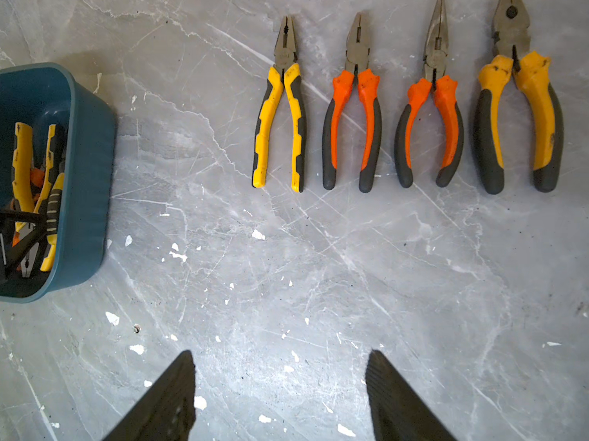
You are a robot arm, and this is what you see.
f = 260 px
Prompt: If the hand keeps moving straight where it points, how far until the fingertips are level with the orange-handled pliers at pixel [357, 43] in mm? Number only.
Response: 242

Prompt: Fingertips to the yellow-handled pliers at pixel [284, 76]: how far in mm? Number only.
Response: 260

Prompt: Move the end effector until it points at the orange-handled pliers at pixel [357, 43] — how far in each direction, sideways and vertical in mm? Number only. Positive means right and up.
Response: (78, 113)

